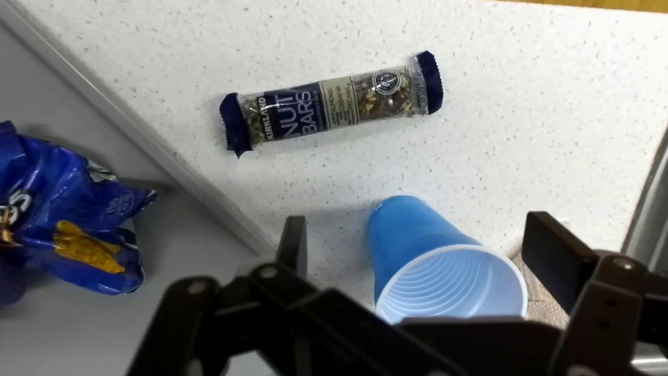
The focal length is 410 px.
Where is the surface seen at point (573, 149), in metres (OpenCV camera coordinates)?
(0.199, -0.032, 0.336)

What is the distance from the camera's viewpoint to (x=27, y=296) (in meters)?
0.333

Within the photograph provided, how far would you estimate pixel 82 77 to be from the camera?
0.266 m

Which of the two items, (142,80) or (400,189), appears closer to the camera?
(142,80)

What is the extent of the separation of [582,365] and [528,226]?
0.303ft

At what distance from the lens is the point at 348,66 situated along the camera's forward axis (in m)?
0.294

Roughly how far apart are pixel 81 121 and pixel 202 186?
9.2 centimetres

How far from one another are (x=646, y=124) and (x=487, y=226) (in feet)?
0.498

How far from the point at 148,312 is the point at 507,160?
1.076 feet

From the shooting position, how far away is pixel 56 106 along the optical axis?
28.0cm

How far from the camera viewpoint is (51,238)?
250 mm

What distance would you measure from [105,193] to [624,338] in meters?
0.278

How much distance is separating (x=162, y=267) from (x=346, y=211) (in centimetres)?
15.8

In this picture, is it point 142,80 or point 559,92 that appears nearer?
point 142,80

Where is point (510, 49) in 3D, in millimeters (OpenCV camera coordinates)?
(131, -103, 300)

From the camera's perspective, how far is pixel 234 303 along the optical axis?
0.113m

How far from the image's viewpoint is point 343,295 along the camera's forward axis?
0.324 ft

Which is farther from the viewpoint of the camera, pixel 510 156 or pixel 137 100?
pixel 510 156

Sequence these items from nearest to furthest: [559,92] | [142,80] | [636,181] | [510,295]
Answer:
[510,295] → [142,80] → [559,92] → [636,181]

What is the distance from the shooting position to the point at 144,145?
11.39 inches

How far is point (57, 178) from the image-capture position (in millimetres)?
256

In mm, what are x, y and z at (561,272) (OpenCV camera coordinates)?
(75, 28, 134)

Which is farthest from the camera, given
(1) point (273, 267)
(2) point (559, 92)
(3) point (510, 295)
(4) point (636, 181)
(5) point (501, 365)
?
(4) point (636, 181)
